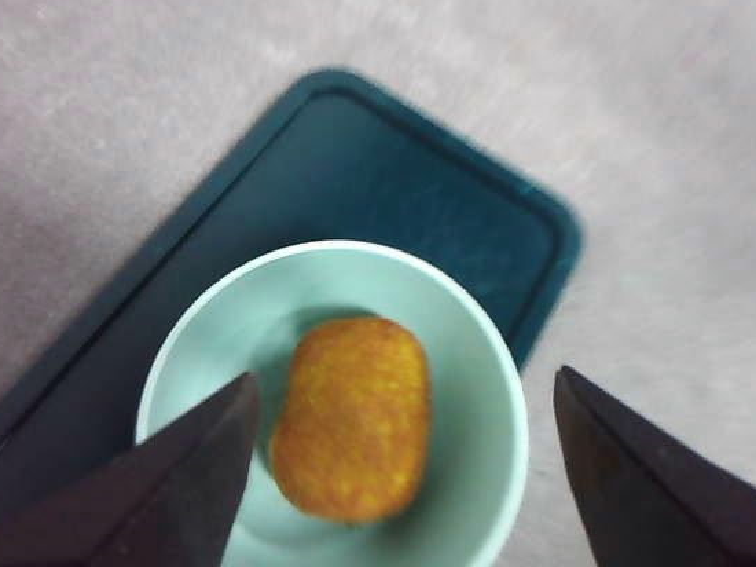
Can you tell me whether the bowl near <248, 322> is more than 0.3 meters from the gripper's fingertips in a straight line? no
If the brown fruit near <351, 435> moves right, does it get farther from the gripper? no
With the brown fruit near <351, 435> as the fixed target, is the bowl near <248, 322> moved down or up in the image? down
